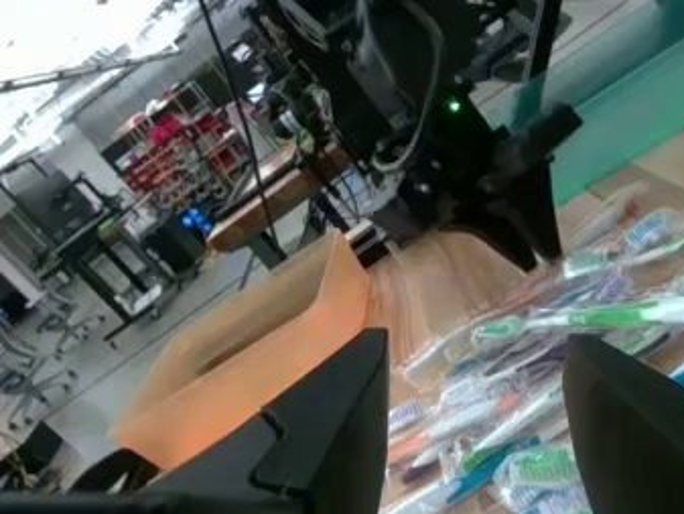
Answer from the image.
What's the camera's distance to the surface at (x=84, y=297)?
[A] 9.0m
[B] 4.3m
[C] 2.1m
[D] 18.7m
[B] 4.3m
What's the camera's distance to the surface at (x=94, y=11)?
[A] 2.1m
[B] 3.9m
[C] 14.0m
[D] 7.4m
[B] 3.9m
Find the distance between the surface at (x=165, y=25) and the camera.
[A] 7.7m
[B] 2.0m
[C] 3.9m
[D] 1.0m
[C] 3.9m
checking depth order, the surface at (x=63, y=35) or the surface at (x=433, y=324) nearer the camera?
[A] the surface at (x=63, y=35)
[B] the surface at (x=433, y=324)
[B] the surface at (x=433, y=324)
Is distance camera to the surface at (x=664, y=362) smaller than 0.5m?
[A] No
[B] Yes
[B] Yes
Tell me how far into the scene the surface at (x=206, y=108) sits, measured from the camera.
[A] 7.6m
[B] 1.2m
[C] 4.1m
[D] 2.3m
[C] 4.1m
